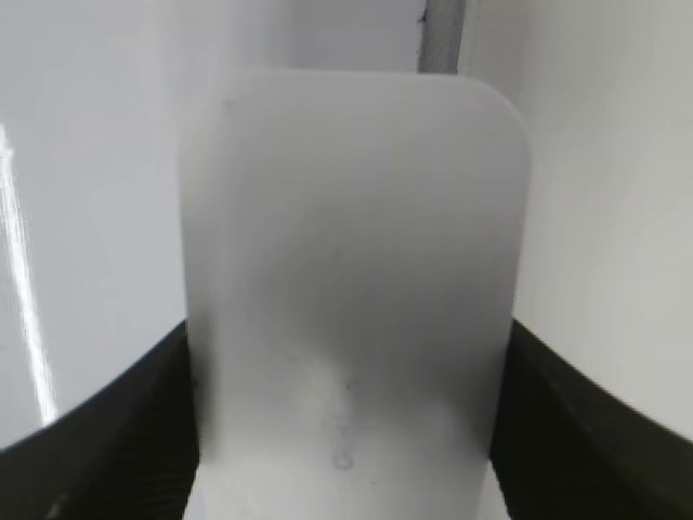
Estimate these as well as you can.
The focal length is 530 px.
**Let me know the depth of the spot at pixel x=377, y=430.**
approximately 10.7cm

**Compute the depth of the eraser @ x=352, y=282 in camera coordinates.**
approximately 9.7cm

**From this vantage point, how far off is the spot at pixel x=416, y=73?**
approximately 19.4cm

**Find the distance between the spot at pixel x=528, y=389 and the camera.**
approximately 9.3cm

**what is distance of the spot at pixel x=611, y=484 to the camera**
approximately 6.7cm

